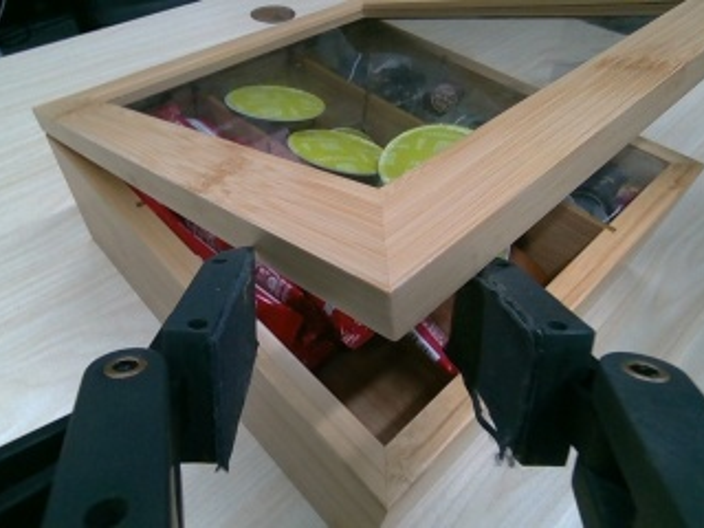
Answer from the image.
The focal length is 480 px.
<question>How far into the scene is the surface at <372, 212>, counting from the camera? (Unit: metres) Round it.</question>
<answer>0.10 m</answer>
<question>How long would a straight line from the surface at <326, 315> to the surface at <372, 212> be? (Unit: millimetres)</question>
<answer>84 mm</answer>
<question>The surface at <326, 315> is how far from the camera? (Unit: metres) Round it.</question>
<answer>0.17 m</answer>
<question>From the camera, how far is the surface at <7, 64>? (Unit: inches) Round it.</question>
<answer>16 in</answer>
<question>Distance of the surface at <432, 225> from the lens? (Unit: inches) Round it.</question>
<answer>4 in</answer>
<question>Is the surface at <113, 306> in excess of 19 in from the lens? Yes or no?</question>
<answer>no</answer>
